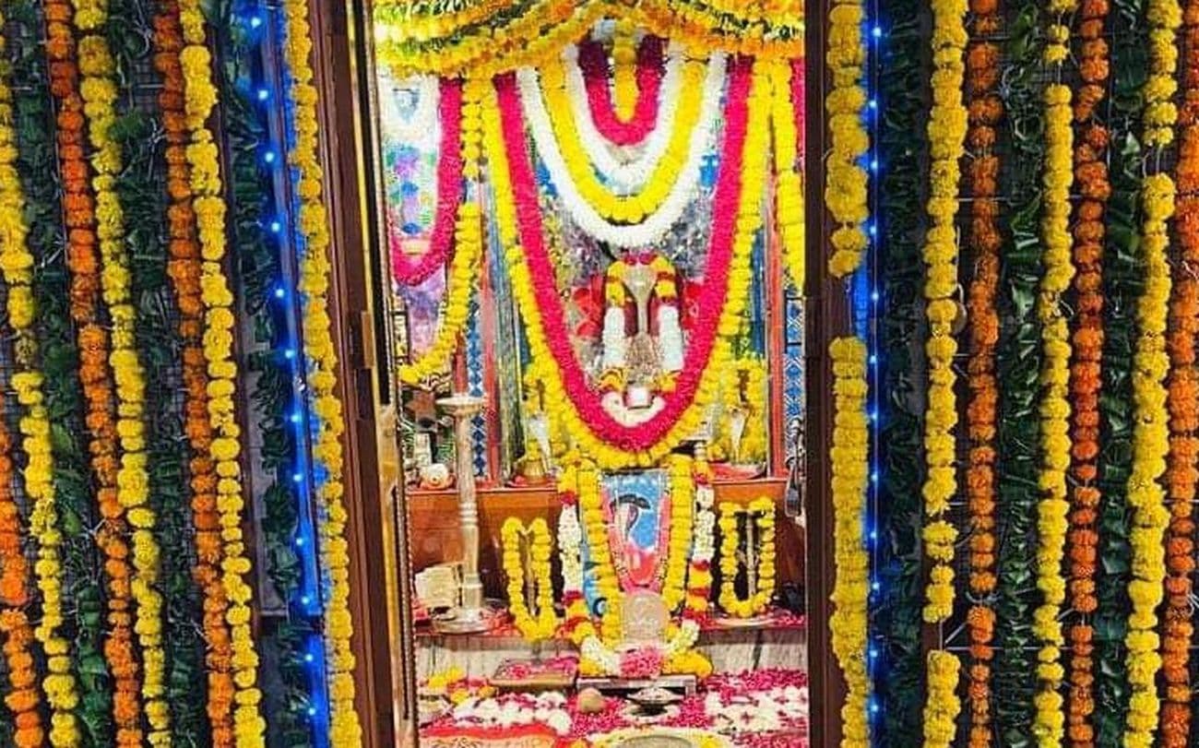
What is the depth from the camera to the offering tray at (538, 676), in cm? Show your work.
Opposite edges: (490, 677), (577, 675)
Physical size across the line of sight ≈ 34.1 cm
Apparent size = √((577 − 490)² + (677 − 675)²) = 87 px
Focal length ≈ 1120 px
Depth = focal length × physical size ÷ apparent size = 1120 × 34.1 ÷ 87 = 439.0 cm
